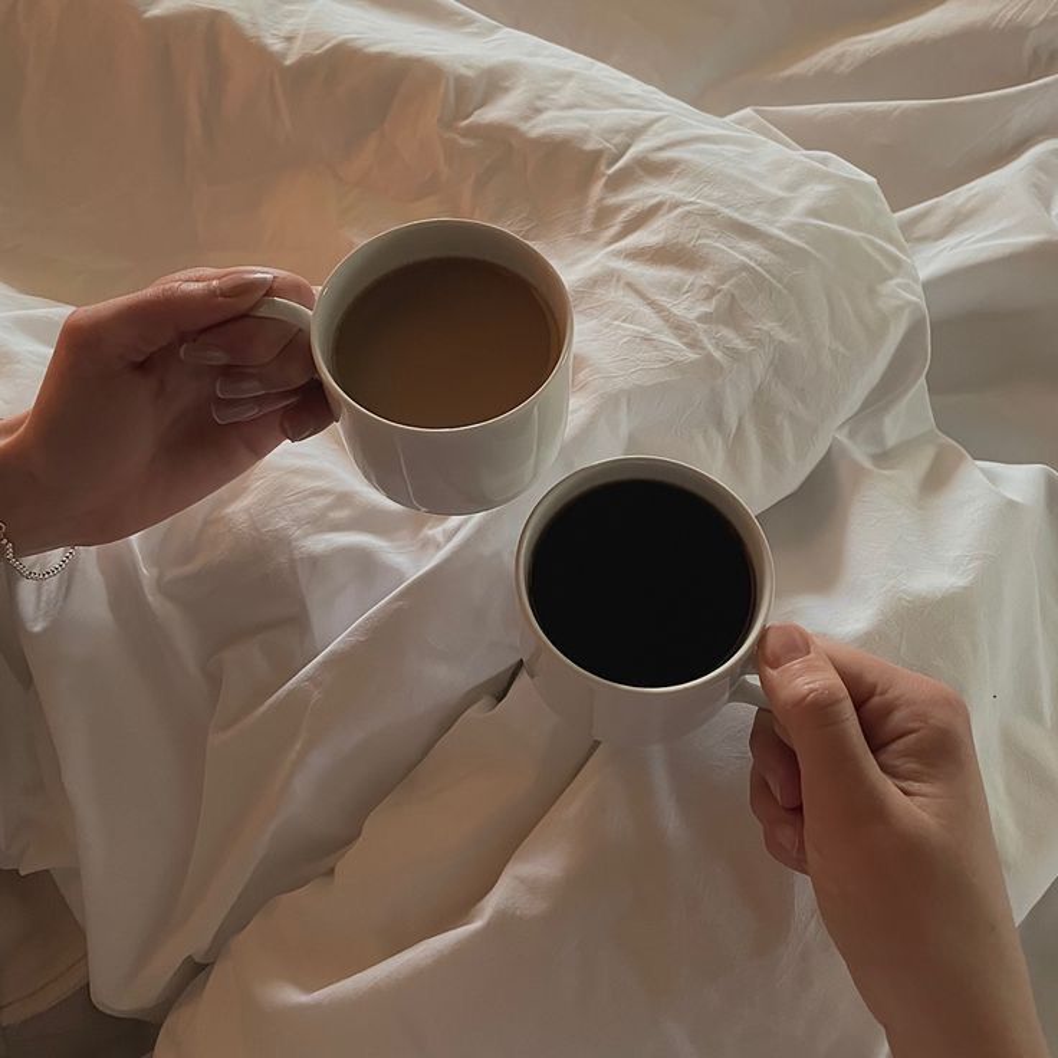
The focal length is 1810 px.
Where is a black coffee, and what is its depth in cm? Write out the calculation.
Pixel: (641, 584)
Edges: (532, 555), (751, 615)
Apparent size = √((751 - 532)² + (615 - 555)²) = 227 px
Real size ≈ 7.5 cm
Distance = focal length × real size / apparent size = 1810 × 7.5 / 227 = 59.8 cm
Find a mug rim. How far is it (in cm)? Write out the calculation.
Pixel: (444, 223)
Edges: (309, 341), (571, 304)
Apparent size = √((571 - 309)² + (341 - 304)²) = 265 px
Real size ≈ 8.4 cm
Distance = focal length × real size / apparent size = 1810 × 8.4 / 265 = 57.4 cm
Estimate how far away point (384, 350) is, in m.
0.608
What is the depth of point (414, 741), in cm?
65.0
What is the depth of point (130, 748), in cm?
65.9
